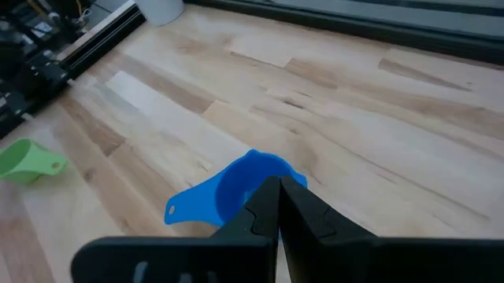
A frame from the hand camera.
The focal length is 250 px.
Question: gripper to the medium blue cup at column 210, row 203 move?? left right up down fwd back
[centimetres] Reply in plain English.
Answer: To get to the medium blue cup at column 210, row 203: 5.3 cm to the left, 7.9 cm down and 10.5 cm forward.

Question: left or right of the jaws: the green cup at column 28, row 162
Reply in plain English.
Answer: Hmm, left.

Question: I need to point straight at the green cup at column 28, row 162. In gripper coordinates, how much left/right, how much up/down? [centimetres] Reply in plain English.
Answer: To line the gripper up with the green cup at column 28, row 162 in its own frame, it should move 34.7 cm to the left and 10.1 cm down.

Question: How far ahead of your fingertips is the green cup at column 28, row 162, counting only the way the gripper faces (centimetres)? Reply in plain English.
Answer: 24.0 cm from the fingertips.

